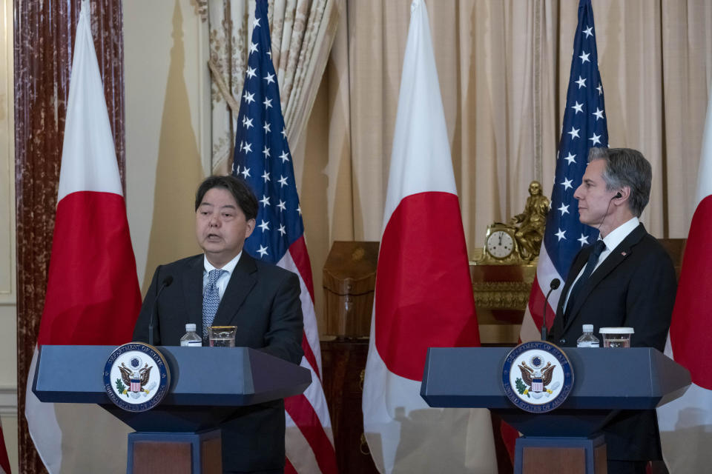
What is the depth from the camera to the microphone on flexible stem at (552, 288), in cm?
465.6
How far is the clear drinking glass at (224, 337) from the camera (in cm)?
459.0
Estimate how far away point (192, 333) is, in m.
4.656
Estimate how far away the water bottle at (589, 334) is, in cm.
455.9
